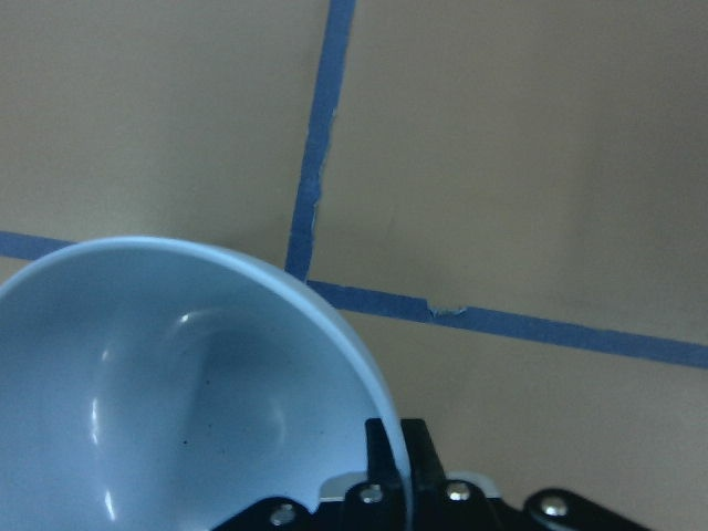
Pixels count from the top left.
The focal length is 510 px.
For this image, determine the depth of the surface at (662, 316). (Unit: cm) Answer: Its depth is about 21.2 cm.
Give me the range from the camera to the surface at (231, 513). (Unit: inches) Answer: Looks like 7.8 in.
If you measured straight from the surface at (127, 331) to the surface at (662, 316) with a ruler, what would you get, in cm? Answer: About 21.1 cm, straight-line.
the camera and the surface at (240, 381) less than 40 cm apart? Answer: yep
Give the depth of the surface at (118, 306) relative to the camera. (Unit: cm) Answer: 18.0 cm, roughly.
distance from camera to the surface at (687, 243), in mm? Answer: Roughly 210 mm.
